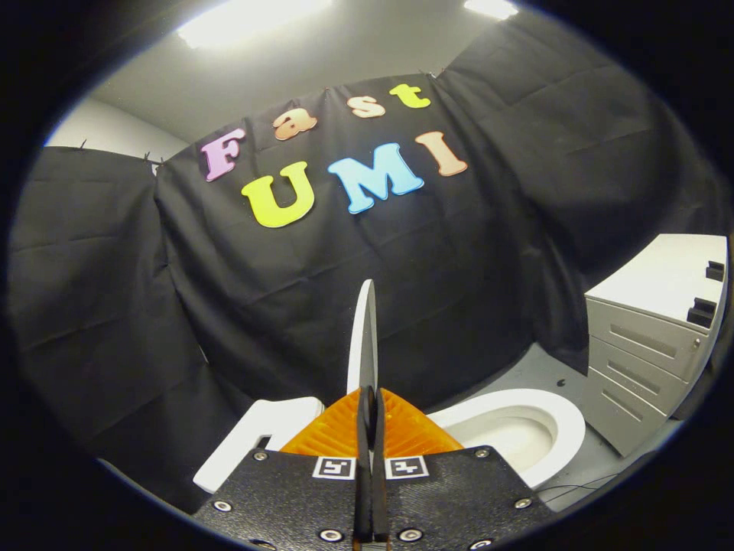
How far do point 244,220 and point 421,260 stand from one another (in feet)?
2.671

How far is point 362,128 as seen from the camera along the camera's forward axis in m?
1.070

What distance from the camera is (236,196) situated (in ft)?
3.358

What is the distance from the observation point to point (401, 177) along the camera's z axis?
106.5 cm

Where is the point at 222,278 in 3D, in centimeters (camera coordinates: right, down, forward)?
(-64.3, 0.7, 98.4)

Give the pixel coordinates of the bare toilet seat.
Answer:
(560, 416)

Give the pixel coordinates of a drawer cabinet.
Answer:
(644, 353)

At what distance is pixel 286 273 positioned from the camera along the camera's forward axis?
1011mm

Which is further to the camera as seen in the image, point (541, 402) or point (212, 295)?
point (212, 295)

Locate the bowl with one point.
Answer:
(523, 437)

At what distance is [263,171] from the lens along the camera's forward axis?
1.042 meters

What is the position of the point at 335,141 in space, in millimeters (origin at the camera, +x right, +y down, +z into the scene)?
(-157, -753, 1064)

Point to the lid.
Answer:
(366,337)

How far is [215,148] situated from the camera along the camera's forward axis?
1.036m

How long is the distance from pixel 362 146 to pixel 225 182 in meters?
0.700

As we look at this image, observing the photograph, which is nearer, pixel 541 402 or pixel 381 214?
pixel 541 402

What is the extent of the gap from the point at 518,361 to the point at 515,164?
1.140 m

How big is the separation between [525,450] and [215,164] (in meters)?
1.693

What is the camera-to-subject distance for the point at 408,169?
1069mm

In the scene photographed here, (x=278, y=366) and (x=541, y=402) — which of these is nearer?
(x=541, y=402)

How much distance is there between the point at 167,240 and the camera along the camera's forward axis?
994mm
